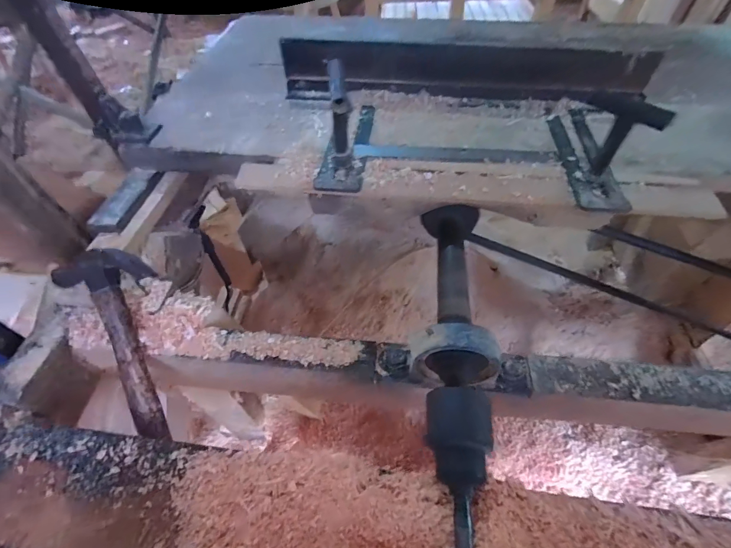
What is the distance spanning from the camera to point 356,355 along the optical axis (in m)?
0.432

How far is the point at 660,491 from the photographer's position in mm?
802

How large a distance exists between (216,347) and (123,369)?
107 mm

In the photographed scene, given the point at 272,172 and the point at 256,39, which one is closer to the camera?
the point at 272,172

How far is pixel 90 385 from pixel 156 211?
0.863 feet

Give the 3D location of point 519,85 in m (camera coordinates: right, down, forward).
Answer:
(0.271, -0.332, 0.618)

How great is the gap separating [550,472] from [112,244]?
98.0 centimetres

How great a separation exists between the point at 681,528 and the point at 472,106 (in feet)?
1.952

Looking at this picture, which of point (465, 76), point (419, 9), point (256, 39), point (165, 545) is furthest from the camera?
point (419, 9)

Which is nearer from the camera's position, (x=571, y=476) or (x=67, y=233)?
(x=67, y=233)

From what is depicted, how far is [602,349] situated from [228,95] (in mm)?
1152

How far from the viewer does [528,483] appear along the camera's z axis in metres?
0.787

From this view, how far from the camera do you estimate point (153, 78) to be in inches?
72.97

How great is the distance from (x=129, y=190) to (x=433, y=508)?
0.591 m

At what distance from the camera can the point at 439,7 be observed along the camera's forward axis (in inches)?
87.24

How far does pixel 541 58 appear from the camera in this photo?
1.915 feet

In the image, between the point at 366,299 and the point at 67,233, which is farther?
the point at 366,299

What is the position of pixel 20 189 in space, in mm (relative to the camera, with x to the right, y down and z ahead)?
(-416, -102, 424)

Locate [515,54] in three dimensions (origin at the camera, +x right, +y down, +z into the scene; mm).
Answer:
(256, -374, 598)

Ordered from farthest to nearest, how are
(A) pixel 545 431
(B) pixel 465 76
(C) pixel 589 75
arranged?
1. (A) pixel 545 431
2. (B) pixel 465 76
3. (C) pixel 589 75

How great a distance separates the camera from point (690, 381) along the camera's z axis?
40.0cm

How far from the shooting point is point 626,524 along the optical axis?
321mm

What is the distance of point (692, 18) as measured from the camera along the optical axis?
1276mm
